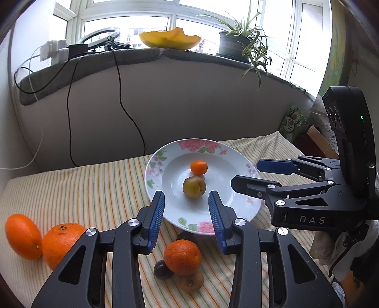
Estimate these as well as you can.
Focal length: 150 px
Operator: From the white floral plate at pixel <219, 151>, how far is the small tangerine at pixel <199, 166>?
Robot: 2 inches
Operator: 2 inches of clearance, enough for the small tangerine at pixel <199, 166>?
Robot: yes
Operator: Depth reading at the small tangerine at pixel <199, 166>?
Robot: 9 inches
